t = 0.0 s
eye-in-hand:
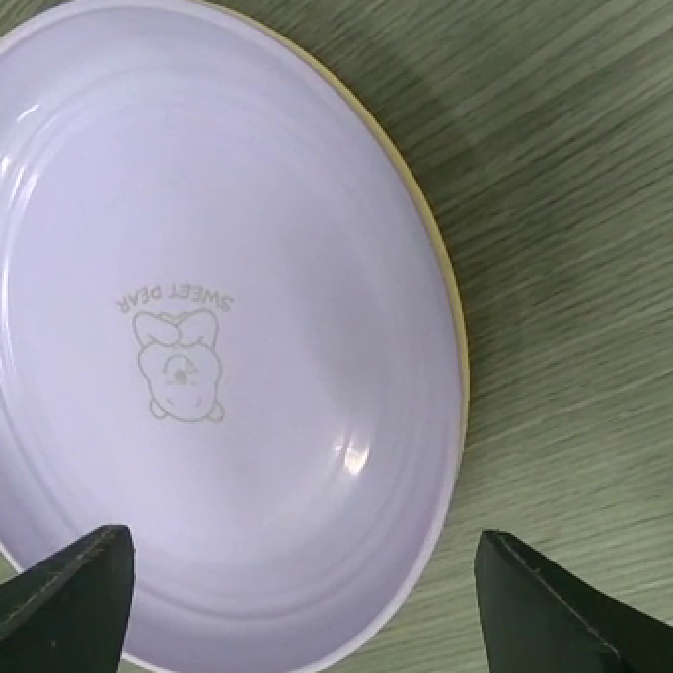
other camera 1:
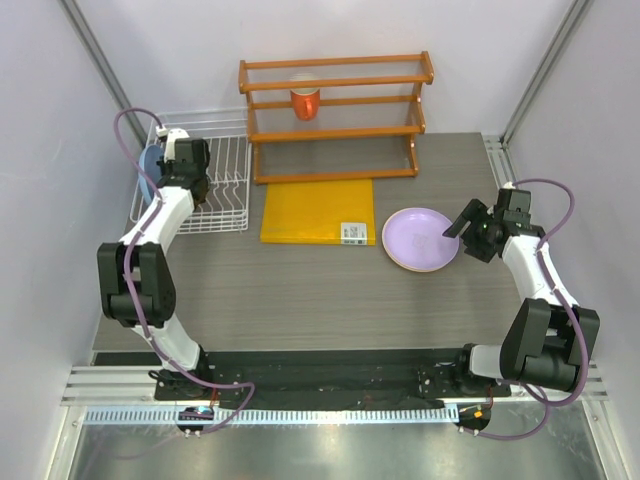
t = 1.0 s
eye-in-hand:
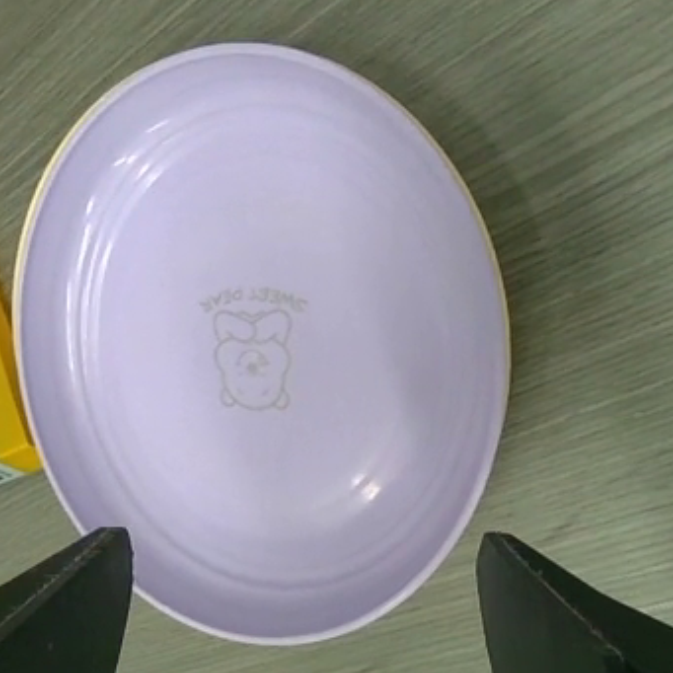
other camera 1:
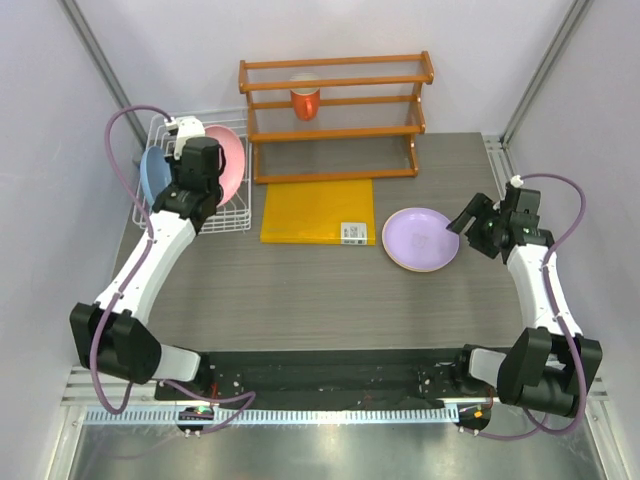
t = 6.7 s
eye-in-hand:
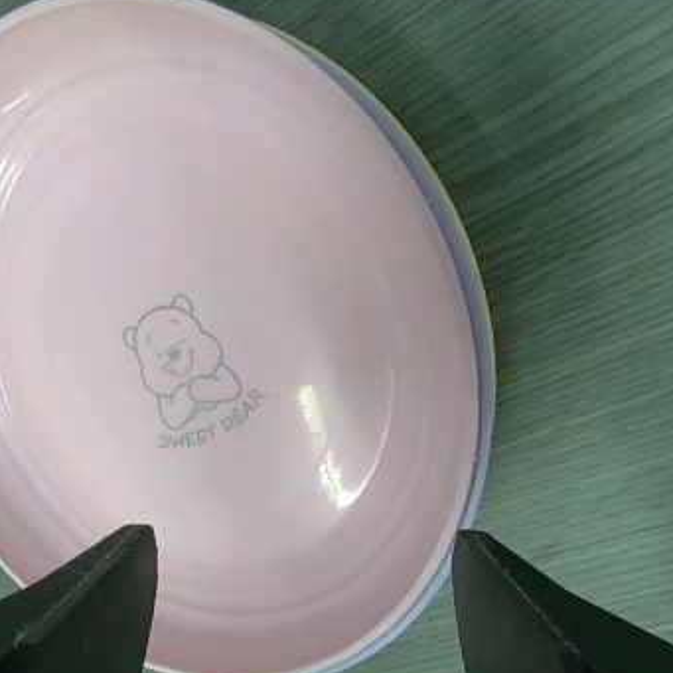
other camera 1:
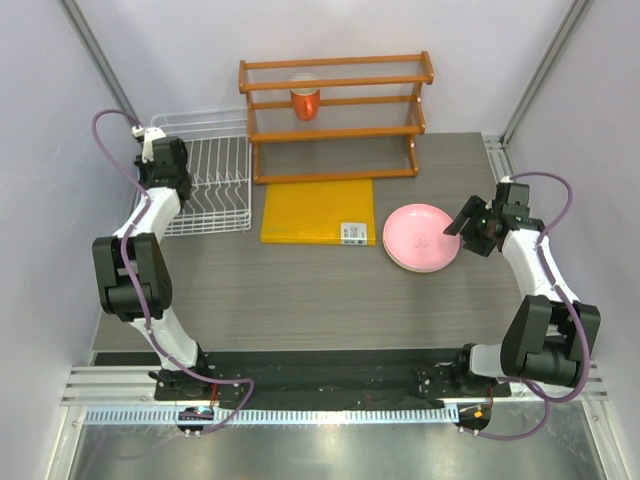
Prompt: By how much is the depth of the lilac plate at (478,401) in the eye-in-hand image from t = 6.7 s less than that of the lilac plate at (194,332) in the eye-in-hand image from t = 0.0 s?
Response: 5.0 cm.

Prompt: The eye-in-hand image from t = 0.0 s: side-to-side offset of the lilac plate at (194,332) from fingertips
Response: Left by 3.4 cm.

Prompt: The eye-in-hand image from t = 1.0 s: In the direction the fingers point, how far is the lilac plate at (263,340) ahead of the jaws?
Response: 12.3 cm.

